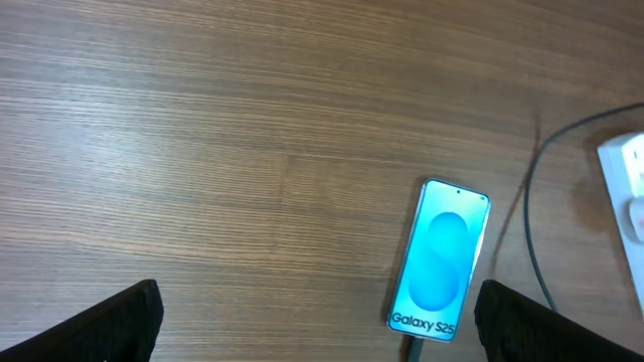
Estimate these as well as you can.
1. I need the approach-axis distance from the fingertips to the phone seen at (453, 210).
0.195 meters.
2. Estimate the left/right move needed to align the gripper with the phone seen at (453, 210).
Right: 0.124 meters.
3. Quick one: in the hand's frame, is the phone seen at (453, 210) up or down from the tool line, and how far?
Down: 0.088 meters.
